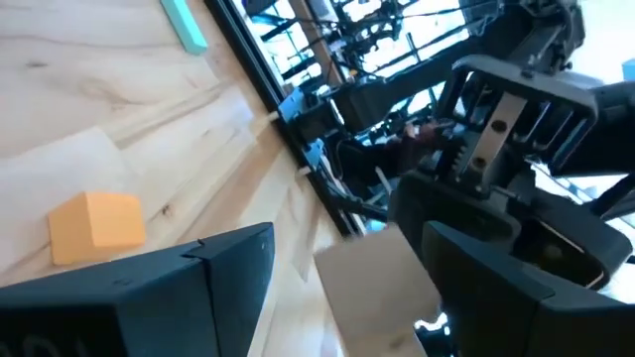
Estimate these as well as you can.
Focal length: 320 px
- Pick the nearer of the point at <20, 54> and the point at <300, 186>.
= point at <20, 54>
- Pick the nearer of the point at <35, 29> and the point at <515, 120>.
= point at <515, 120>
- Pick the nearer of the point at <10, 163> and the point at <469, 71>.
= point at <469, 71>
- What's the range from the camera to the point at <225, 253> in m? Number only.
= 0.07
